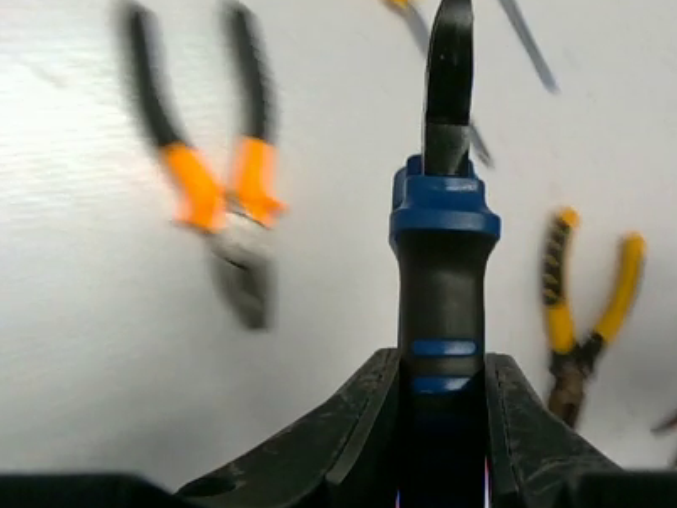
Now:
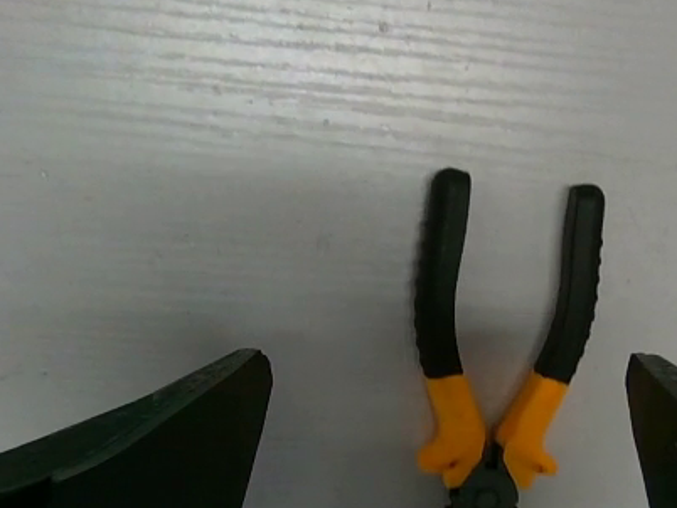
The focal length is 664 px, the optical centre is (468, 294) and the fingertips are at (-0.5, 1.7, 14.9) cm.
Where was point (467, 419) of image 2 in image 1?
[204, 180]
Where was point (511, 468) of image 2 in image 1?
[247, 209]
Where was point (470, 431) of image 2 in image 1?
[209, 188]
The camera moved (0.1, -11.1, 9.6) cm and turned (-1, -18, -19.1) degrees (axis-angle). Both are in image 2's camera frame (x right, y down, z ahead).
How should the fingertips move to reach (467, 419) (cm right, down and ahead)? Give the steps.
Same point in image 1: (204, 180)
Lens distortion: small
Corrected for the turn = (204, 180) rotated by (1, 18, 19.1) degrees = (471, 133)
Disparity in y = 133 − 419 = -286 px
Pixels from centre = 133 − 294 = -161 px
Depth = (focal length × move down − pixels from centre × move ahead) / disparity = (664 × (-11.1) − (-161) × 9.6) / (-286) = (-7370.4 − (-1545.6)) / (-286) = -5824.8 / (-286) = 20.4 cm
Right of the camera = (x − centre x) × depth / focal length = (467 − 468) × 20.4 / 664 = 0.0 cm
Down from the camera = (y − centre y) × depth / focal length = (419 − 294) × 20.4 / 664 = 3.8 cm
From the fingertips = (right, down, depth) − fingertips = (0.0, 3.8, 20.4) − (-0.5, 1.7, 14.9) = (0.5, 2.1, 5.5) cm
Between the fingers? no
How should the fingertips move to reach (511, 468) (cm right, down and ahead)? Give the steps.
Same point in image 1: (247, 209)
Lens distortion: small
Corrected for the turn = (247, 209) rotated by (1, 18, 19.1) degrees = (499, 170)
Disparity in y = 170 − 468 = -298 px
Pixels from centre = 170 − 294 = -124 px
Depth = (focal length × move down − pixels from centre × move ahead) / disparity = (664 × (-11.1) − (-124) × 9.6) / (-298) = (-7370.4 − (-1190.4)) / (-298) = -6180 / (-298) = 20.7 cm
Right of the camera = (x − centre x) × depth / focal length = (511 − 468) × 20.7 / 664 = 1.3 cm
Down from the camera = (y − centre y) × depth / focal length = (468 − 294) × 20.7 / 664 = 5.4 cm
From the fingertips = (right, down, depth) − fingertips = (1.3, 5.4, 20.7) − (-0.5, 1.7, 14.9) = (1.8, 3.7, 5.8) cm
Between the fingers? no
